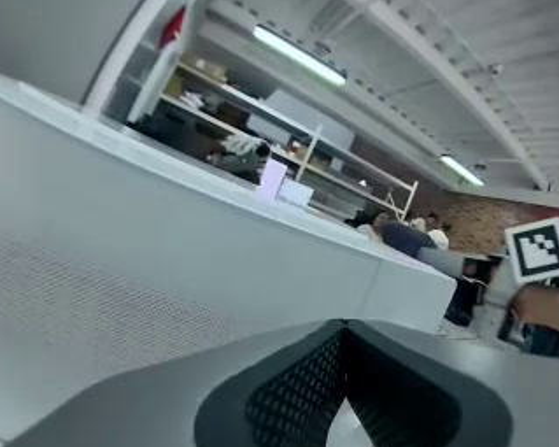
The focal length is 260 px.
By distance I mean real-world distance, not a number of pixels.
[INFO] the spot at pixel x=190, y=225 ↔ the spot at pixel x=391, y=41 distance: 313 cm.
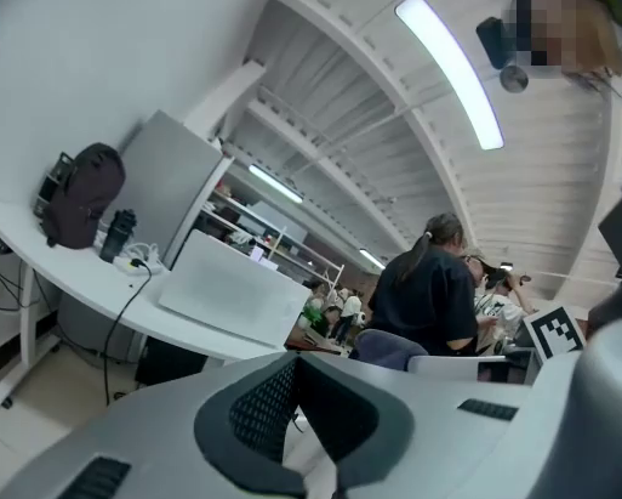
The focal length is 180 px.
[INFO] the spot at pixel x=383, y=152 ↔ the spot at pixel x=244, y=327 distance: 255 cm.
